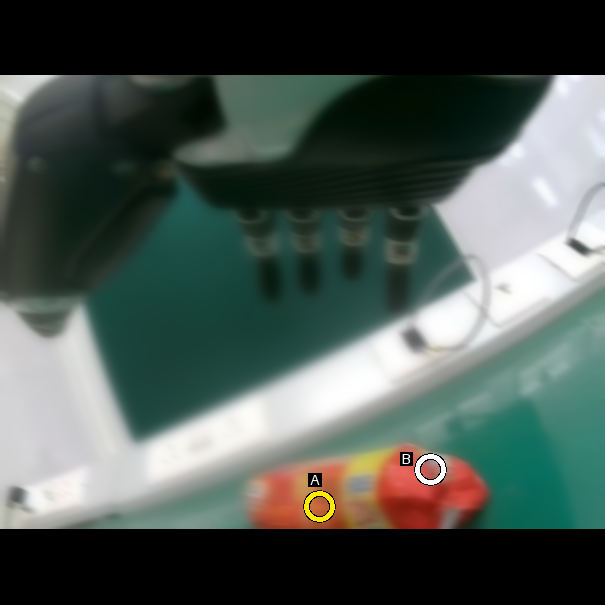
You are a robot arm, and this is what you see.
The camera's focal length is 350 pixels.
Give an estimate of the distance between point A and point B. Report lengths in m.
0.050 metres.
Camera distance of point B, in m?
0.135 metres.
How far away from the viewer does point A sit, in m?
0.141 metres.
